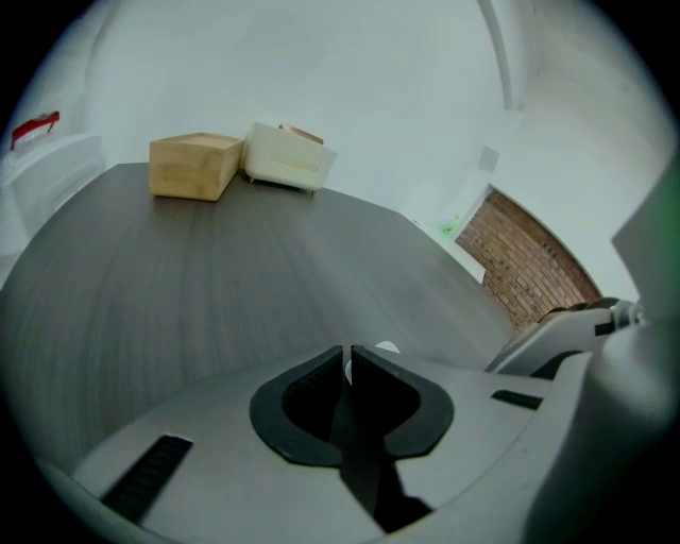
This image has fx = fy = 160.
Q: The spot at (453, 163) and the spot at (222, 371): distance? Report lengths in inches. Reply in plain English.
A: The estimated distance from the spot at (222, 371) to the spot at (453, 163) is 52.7 in.
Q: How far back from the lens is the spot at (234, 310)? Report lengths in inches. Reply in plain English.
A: The spot at (234, 310) lies at roughly 4.3 in from the camera.
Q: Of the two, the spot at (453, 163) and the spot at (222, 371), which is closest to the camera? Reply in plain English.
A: Measured from the camera, the closer of the spot at (453, 163) and the spot at (222, 371) is the spot at (222, 371).
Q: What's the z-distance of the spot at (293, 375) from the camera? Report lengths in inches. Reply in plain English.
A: The depth of the spot at (293, 375) is 2.5 in.
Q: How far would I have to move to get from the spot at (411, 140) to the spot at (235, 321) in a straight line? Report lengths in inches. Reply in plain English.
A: The distance separating the spot at (411, 140) and the spot at (235, 321) is roughly 33.8 in.
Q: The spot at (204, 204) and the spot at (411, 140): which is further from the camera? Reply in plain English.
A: Comparing the spot at (204, 204) with the spot at (411, 140), the object at greater depth is the spot at (411, 140).
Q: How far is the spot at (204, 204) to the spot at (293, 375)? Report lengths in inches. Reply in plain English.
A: Taking depth into account, the spot at (204, 204) and the spot at (293, 375) are 10.4 in apart.
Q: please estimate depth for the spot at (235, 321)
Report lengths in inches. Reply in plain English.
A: The photo places the spot at (235, 321) at a depth of 4.1 in.
